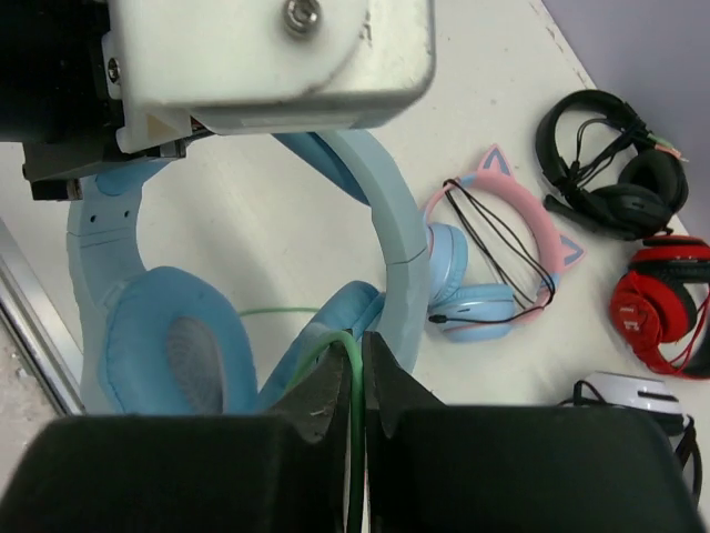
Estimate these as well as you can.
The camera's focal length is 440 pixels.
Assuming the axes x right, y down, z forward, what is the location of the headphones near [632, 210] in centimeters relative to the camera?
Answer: (31.2, -6.8, 49.4)
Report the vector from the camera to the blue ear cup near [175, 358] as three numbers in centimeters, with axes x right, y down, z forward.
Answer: (-9.6, 4.6, 22.6)
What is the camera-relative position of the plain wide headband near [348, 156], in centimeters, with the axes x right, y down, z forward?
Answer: (-0.4, -4.3, 16.5)
